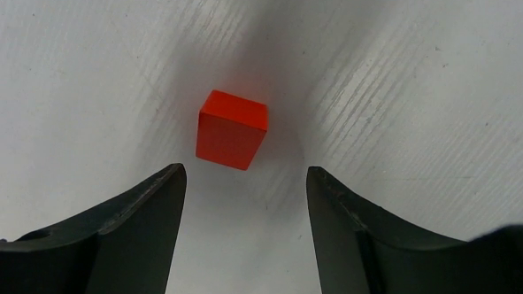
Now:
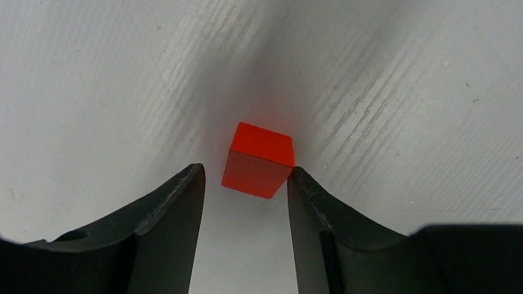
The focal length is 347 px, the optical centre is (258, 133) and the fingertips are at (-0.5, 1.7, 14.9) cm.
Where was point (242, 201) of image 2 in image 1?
[218, 175]
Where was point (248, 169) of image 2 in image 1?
[221, 136]
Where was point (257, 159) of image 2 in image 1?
[229, 125]
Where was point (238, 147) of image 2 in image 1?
[209, 111]
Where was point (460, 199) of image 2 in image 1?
[432, 167]
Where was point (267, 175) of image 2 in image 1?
[242, 142]
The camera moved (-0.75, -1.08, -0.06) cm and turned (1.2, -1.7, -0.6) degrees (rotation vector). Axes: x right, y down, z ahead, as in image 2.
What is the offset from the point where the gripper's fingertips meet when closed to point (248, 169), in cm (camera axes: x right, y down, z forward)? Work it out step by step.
In image 1: (221, 136)
Lens distortion: small
With the camera's turn undone = (221, 136) rotated by (-1.2, 1.7, 0.6) degrees = (231, 143)
Shift in y = 143 − 169 = -26 px
Pixels from centre = 143 − 133 = 10 px
Depth = (focal length × move down − pixels from centre × move ahead) / shift = (347 × (-1.08) − 10 × (-0.06)) / (-26) = (-374.76 − (-0.6)) / (-26) = -374.16 / (-26) = 14.4 cm
Right of the camera = (x − centre x) × depth / focal length = (248 − 258) × 14.4 / 347 = -0.4 cm
Down from the camera = (y − centre y) × depth / focal length = (169 − 133) × 14.4 / 347 = 1.5 cm
Offset = (right, down, depth) − fingertips = (-0.4, 1.5, 14.4) − (-0.5, 1.7, 14.9) = (0.1, -0.2, -0.5) cm
Between the fingers? yes
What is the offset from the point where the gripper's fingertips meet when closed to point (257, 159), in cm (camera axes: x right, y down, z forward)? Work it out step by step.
In image 1: (229, 125)
Lens distortion: small
With the camera's turn undone = (229, 125) rotated by (-1.2, 1.7, 0.6) degrees = (239, 132)
Shift in y = 132 − 159 = -27 px
Pixels from centre = 132 − 133 = -1 px
Depth = (focal length × move down − pixels from centre × move ahead) / shift = (347 × (-1.08) − (-1) × (-0.06)) / (-27) = (-374.76 − 0.06) / (-27) = -374.82 / (-27) = 13.9 cm
Right of the camera = (x − centre x) × depth / focal length = (257 − 258) × 13.9 / 347 = 0.0 cm
Down from the camera = (y − centre y) × depth / focal length = (159 − 133) × 13.9 / 347 = 1.0 cm
Offset = (right, down, depth) − fingertips = (0.0, 1.0, 13.9) − (-0.5, 1.7, 14.9) = (0.5, -0.7, -1.0) cm
Between the fingers? maybe
